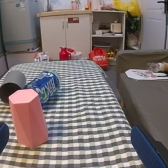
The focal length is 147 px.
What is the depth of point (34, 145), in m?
0.249
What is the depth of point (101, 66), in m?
1.902
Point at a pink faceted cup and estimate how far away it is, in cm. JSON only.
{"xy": [28, 118], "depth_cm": 23.0}
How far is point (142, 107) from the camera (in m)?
0.685
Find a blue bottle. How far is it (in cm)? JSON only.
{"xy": [45, 87], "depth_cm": 35.3}
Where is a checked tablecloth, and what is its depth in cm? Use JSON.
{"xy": [85, 150], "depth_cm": 24.3}
